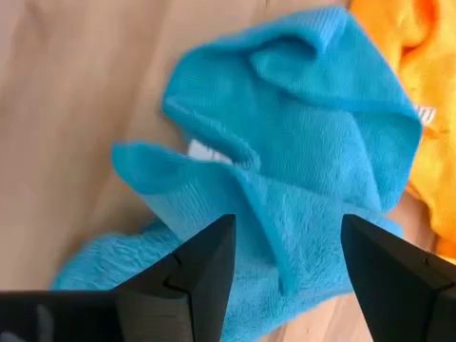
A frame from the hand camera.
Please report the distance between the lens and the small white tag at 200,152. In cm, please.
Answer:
16.7
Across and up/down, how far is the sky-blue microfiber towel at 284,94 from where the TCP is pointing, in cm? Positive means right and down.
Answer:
[0.0, -3.5]
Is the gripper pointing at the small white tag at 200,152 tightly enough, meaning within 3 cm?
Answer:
no
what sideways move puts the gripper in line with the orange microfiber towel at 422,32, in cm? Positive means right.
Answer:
9.7
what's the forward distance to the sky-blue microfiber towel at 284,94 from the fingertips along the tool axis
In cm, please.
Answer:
8.5
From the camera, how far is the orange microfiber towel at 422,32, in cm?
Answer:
21.3
